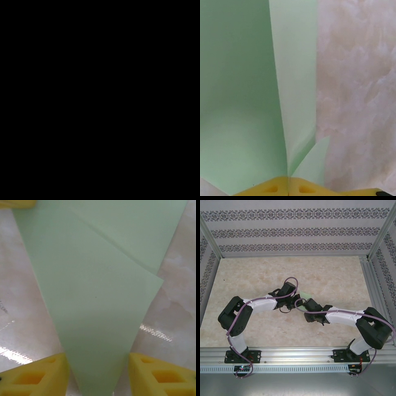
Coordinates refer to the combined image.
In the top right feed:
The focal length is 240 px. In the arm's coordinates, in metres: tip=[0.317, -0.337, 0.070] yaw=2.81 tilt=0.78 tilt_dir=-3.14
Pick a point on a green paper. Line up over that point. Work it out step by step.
Green paper: at (218, 87)
Spot straight below the gripper: (223, 148)
Gap right in the picture ≈ -0.001 m
Gap up in the picture ≈ 0.034 m
Picture right, in the arm's axes = (cos(yaw), sin(yaw)) = (cos(2.81), sin(2.81)) = (-0.946, 0.326)
Picture up, in the arm's axes = (-sin(yaw), cos(yaw)) = (-0.326, -0.946)
Move = gap right · picture right + gap up · picture up = -0.001 · (-0.946, 0.326) + 0.034 · (-0.326, -0.946) = (-0.010, -0.032) m
New position = tip + move = (0.317, -0.337) + (-0.010, -0.032) = (0.307, -0.369) m
Distance to move = √((-0.010)² + (-0.032)²) = 0.034 m
Lined up before the move (within 0.02 m)? 0.034 ≥ 0.02, so no
